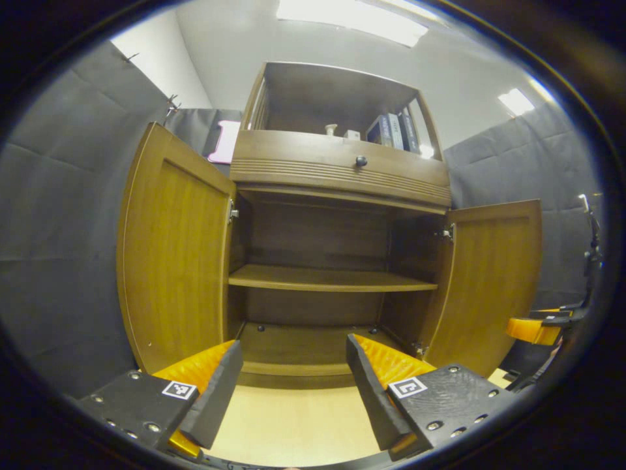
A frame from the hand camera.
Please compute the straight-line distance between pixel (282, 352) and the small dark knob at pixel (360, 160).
About 671 mm.
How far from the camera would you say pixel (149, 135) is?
About 146 mm.
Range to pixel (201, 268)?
About 320 mm.
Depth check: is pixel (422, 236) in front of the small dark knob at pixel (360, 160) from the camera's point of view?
No.
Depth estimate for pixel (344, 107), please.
About 754 mm.
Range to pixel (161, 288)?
About 205 mm.
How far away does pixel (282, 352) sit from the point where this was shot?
About 573 mm.
